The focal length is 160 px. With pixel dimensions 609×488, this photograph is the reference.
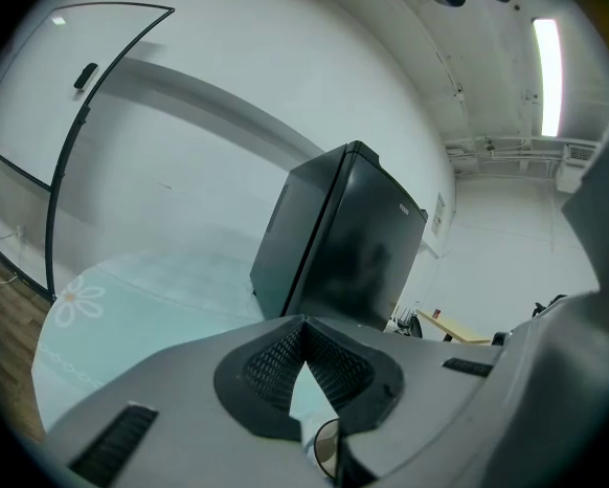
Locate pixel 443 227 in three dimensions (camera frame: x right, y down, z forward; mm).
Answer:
(2154, -229, 1976)

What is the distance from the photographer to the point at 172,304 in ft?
0.969

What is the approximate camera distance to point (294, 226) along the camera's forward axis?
0.387 m

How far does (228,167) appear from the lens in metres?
0.717

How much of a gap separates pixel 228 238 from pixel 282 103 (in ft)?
2.466

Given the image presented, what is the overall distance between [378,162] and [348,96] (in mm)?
925

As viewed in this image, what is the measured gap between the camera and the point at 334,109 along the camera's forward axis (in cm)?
75.3

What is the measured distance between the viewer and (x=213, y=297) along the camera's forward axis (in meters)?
0.404

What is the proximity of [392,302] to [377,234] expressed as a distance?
275 mm

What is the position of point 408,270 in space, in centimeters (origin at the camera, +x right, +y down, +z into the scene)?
(34.8, 9.3, 47.1)

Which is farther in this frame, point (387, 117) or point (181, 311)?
point (387, 117)

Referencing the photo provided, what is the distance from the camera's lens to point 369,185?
1.007 ft

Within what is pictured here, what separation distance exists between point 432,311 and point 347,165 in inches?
114.97

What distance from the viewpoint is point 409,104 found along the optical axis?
3.573ft

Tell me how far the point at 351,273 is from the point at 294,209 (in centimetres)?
22.0

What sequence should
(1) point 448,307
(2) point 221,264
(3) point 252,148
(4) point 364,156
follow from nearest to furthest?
(4) point 364,156, (2) point 221,264, (3) point 252,148, (1) point 448,307

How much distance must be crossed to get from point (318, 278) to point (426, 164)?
6.497ft

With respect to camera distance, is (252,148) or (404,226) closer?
(404,226)

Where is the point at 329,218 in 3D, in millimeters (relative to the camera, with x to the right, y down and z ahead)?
(46, -48, 291)

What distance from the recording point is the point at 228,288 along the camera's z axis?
493 millimetres

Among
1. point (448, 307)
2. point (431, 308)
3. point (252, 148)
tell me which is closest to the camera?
point (252, 148)

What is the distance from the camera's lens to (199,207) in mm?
698

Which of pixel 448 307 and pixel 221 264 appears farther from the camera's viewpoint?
pixel 448 307
